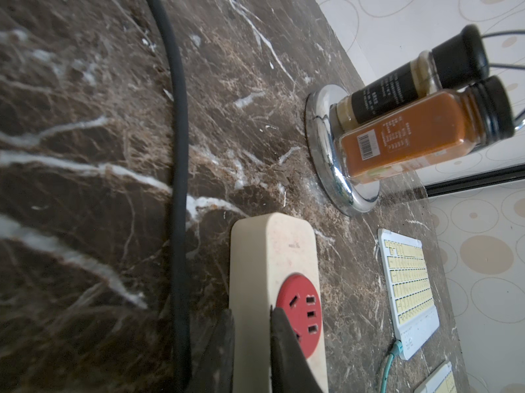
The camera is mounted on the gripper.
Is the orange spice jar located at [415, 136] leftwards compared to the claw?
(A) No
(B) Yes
A

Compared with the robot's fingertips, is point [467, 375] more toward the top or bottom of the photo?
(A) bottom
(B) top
A

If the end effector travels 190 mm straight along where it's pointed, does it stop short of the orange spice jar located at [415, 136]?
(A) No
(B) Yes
A

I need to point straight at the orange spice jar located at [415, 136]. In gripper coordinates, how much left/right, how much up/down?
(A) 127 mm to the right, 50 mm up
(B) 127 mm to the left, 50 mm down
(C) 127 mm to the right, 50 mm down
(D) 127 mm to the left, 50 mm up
A

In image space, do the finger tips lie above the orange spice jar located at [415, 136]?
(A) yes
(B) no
B

